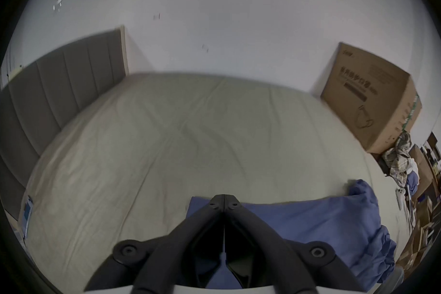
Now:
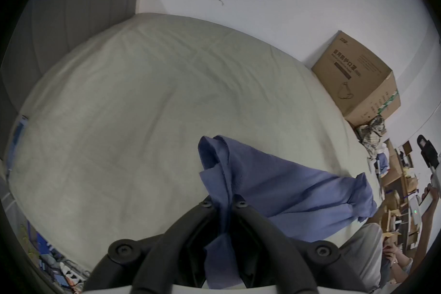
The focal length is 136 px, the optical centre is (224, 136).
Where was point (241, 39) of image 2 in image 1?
[232, 89]
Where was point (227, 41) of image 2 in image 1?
[212, 98]
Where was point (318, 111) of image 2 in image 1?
[333, 172]
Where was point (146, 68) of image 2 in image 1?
[110, 173]
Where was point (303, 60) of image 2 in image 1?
[310, 89]
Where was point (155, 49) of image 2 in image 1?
[122, 139]
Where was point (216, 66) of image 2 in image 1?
[187, 155]
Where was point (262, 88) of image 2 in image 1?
[248, 176]
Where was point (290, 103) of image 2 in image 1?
[292, 183]
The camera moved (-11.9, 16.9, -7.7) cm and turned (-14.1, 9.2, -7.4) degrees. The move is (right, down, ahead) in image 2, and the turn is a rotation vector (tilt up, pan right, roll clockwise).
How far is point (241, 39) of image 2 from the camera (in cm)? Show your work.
Same point in image 1: (232, 89)
Lens distortion: too large to triangulate
Depth by eye ~ 65.7 cm
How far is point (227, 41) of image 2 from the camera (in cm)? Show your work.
Same point in image 1: (212, 98)
Lens distortion: too large to triangulate
Depth by eye ~ 56.1 cm
